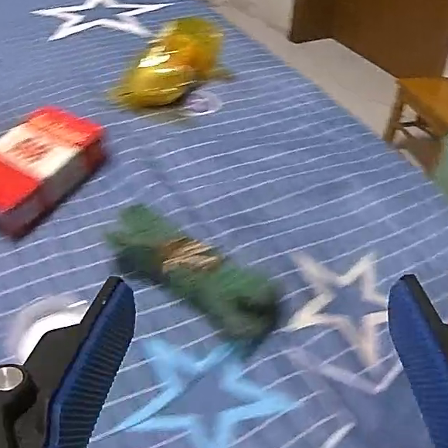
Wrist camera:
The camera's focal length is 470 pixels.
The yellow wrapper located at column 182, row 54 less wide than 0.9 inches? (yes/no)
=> no
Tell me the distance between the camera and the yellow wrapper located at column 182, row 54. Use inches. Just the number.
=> 13.5
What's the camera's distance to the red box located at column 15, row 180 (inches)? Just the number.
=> 9.1
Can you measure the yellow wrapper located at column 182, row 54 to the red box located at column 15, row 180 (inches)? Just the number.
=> 6.3
